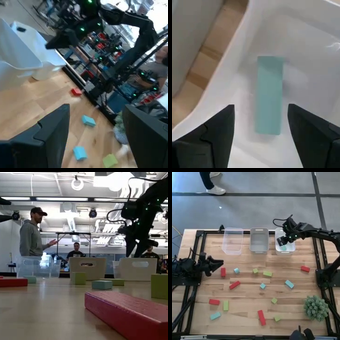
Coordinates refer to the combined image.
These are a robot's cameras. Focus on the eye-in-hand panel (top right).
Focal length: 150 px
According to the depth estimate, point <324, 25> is 18 cm from the camera.
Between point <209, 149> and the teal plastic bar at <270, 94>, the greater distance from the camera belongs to the teal plastic bar at <270, 94>.
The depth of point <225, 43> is 21 cm.
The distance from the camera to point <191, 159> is 4 cm.
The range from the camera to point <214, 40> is 21 cm.
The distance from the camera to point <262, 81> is 18 cm.
